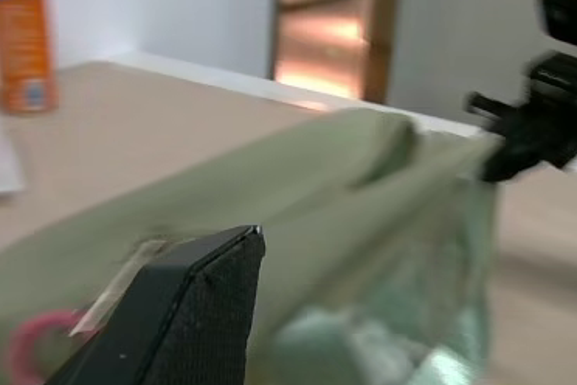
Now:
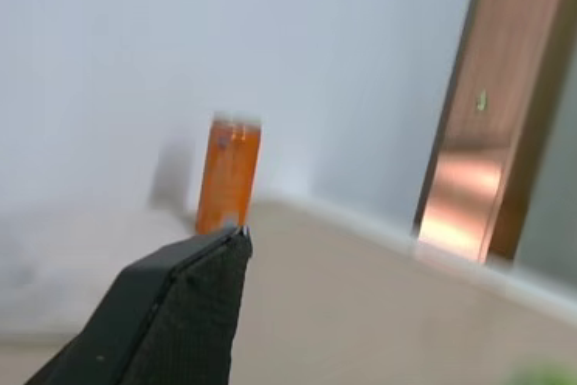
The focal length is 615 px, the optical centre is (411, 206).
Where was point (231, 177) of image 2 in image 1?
[21, 34]
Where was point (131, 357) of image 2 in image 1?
on the gripper
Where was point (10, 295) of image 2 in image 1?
out of view
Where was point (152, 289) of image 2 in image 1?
on the gripper
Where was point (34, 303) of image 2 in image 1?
out of view
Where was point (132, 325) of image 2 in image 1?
on the gripper
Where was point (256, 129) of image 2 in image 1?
out of view
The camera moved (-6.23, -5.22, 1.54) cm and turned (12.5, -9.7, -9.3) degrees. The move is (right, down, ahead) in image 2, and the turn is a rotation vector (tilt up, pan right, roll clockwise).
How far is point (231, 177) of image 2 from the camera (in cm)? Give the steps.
Match in image 1: (21, 34)
Lens distortion: too large to triangulate
Estimated depth ≈ 67.8 cm
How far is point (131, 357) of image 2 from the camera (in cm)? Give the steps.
Match in image 1: it moves with the camera, so can't triangulate
Estimated depth ≈ 6.3 cm
